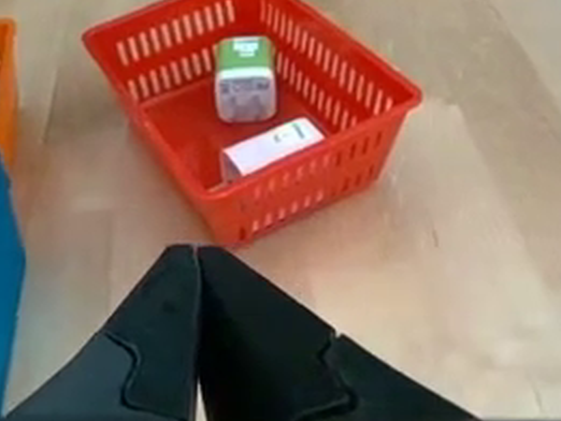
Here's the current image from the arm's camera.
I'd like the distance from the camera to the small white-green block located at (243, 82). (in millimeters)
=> 380 millimeters.
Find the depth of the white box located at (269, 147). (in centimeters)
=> 32 centimeters.
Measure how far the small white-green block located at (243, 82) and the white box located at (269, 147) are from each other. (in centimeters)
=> 7 centimeters.
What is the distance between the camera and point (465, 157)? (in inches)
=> 15 inches.
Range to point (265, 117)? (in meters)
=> 0.40 meters.
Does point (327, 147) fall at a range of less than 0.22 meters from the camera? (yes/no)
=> No.
